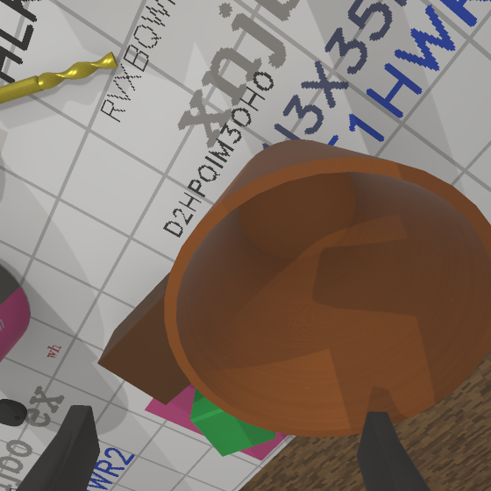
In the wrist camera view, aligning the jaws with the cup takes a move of 4.0 cm right and 0.1 cm up.
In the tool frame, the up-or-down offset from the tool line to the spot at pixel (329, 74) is 8.3 cm up.
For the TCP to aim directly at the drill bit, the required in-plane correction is 7.0 cm left and 8.2 cm up.
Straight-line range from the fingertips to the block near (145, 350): 9.1 cm.
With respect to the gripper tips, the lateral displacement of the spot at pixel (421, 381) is 5.5 cm right.
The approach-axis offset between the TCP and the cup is 6.6 cm.
